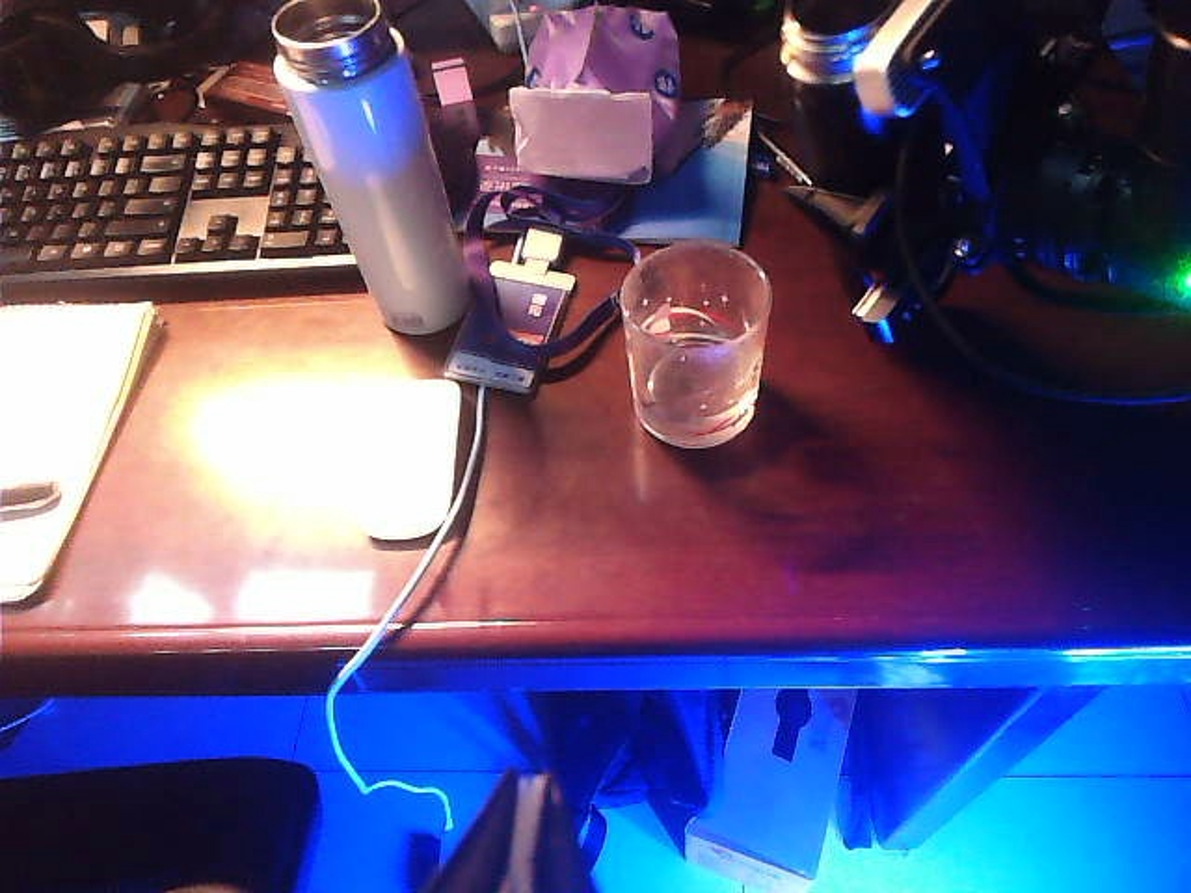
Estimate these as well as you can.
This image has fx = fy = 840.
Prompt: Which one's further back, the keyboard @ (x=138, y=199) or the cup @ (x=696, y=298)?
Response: The keyboard.

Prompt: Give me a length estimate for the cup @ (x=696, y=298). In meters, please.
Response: 0.117 meters.

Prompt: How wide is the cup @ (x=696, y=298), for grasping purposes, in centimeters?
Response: 7.2 centimeters.

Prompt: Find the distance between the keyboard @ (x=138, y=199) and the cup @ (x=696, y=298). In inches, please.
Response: 16.7 inches.

